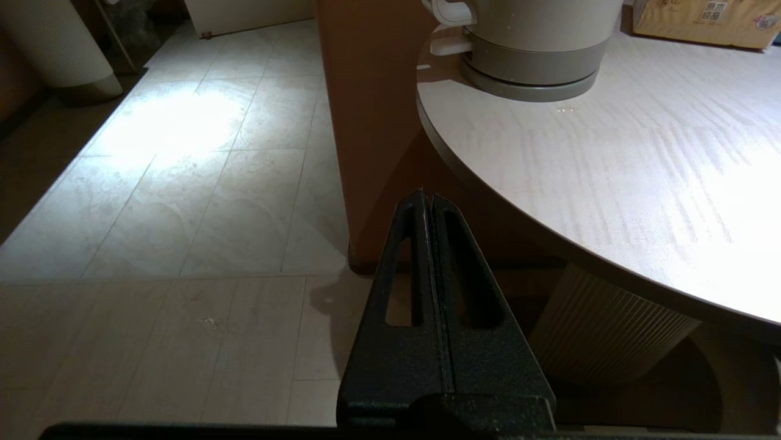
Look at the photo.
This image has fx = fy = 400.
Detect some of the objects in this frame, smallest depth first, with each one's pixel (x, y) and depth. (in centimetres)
beige electric kettle: [529, 50]; 34.4 cm
white cylindrical bin: [592, 331]; 70.5 cm
white cylindrical bin: [51, 34]; 144.3 cm

